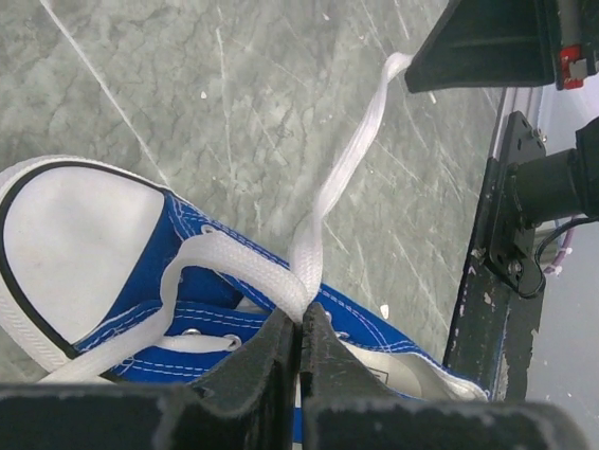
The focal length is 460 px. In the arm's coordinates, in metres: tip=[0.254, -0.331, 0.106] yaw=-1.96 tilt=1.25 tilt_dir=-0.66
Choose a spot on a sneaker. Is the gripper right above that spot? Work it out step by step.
Sneaker: at (127, 288)
Going straight down, the gripper lands at: (224, 324)
Gap right in the picture ≈ -0.039 m
Gap up in the picture ≈ 0.011 m
Picture right, in the arm's axes = (cos(yaw), sin(yaw)) = (cos(-1.96), sin(-1.96)) = (-0.379, -0.925)
Picture up, in the arm's axes = (-sin(yaw), cos(yaw)) = (0.925, -0.379)
Move = gap right × picture right + gap up × picture up = -0.039 × (-0.379, -0.925) + 0.011 × (0.925, -0.379) = (0.025, 0.032) m
Target = tip + move = (0.254, -0.331) + (0.025, 0.032) = (0.279, -0.299) m
Length of the move = √(0.025² + 0.032²) = 0.041 m
Lined up (within 0.02 m)? 0.041 ≥ 0.02, so no
